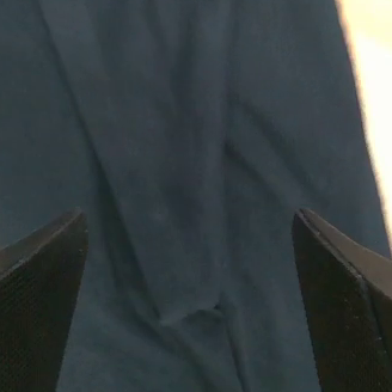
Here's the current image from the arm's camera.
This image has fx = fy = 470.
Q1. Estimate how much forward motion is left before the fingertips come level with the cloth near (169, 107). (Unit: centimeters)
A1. Approximately 9.4 cm.

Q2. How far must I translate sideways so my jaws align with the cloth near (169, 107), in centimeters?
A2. Looks like 1.3 cm left.

